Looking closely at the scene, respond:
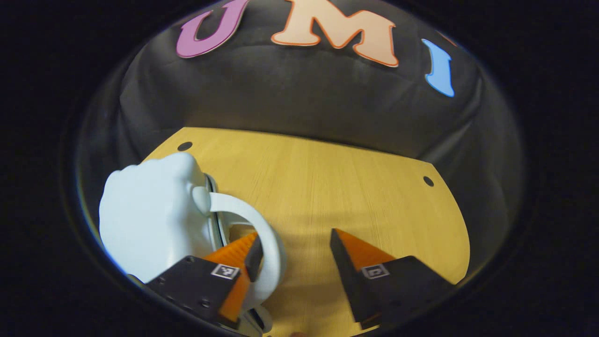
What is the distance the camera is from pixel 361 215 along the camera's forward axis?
27.4cm

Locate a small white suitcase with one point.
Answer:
(149, 220)

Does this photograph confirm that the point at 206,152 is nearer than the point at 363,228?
No

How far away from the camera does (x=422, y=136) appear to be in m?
0.408

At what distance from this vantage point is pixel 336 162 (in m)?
0.400

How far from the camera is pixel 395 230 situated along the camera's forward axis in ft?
0.815

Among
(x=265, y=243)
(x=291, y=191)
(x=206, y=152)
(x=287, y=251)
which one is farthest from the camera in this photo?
(x=206, y=152)

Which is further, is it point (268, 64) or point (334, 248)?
point (268, 64)

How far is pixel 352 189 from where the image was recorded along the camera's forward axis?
0.328 m

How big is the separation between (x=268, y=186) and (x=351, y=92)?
347mm

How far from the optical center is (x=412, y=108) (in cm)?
33.2

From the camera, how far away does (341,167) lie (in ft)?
1.270

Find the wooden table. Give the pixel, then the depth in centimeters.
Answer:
(337,187), 32.8 centimeters

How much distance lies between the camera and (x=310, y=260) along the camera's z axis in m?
0.194

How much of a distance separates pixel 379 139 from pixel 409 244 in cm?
37.4

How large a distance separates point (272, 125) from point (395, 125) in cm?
39.9

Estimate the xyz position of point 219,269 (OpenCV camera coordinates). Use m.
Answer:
(-0.049, 0.068, 0.063)

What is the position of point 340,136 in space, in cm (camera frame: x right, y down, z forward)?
(13.2, -13.0, 45.1)

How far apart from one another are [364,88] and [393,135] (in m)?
0.208
